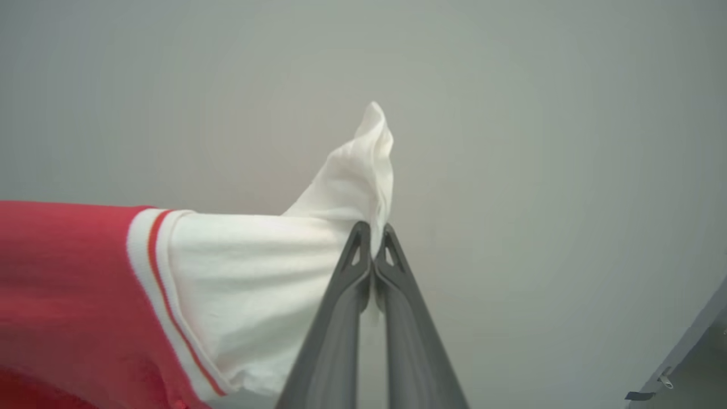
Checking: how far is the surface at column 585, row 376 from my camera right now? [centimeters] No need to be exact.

40 cm

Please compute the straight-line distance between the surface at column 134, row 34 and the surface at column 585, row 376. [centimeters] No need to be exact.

74 cm

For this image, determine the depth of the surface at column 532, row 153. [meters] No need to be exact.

0.31 m

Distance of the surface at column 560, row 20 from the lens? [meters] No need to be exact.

0.26 m

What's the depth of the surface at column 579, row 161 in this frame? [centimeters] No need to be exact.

30 cm

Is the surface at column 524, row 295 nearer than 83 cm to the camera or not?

yep

